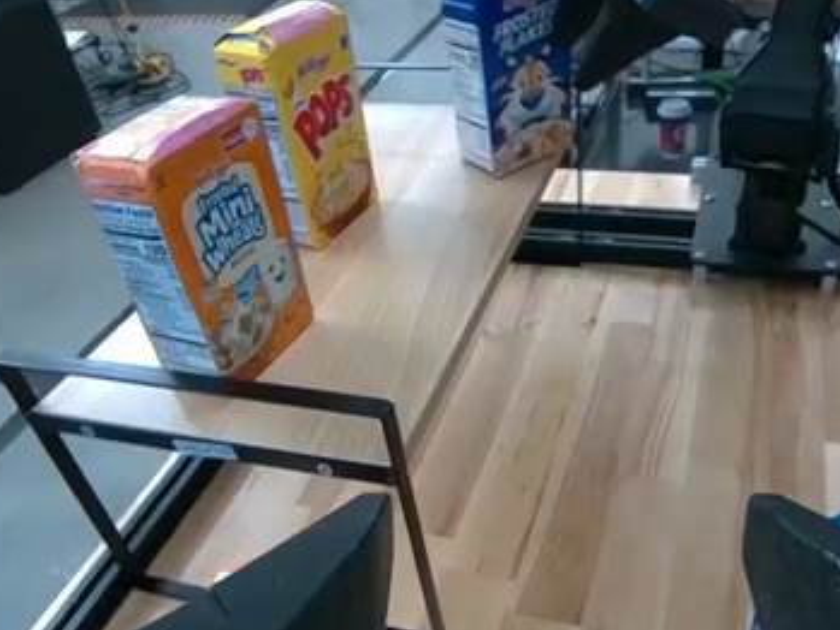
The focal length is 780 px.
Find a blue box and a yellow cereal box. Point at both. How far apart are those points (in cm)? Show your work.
Blue box: at (511, 63), depth ≈ 49.5 cm
Yellow cereal box: at (287, 54), depth ≈ 42.0 cm
Difference in the image plane ≈ 12.4 cm
Depth difference = 49.5 − 42.0 = 7.5 cm
Straight-line distance = √(difference in the image plane² + depth difference²) = √(12.4² + 7.5²) = 14.5 cm
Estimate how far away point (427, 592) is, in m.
0.396
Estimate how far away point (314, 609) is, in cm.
7.4
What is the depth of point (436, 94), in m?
3.322
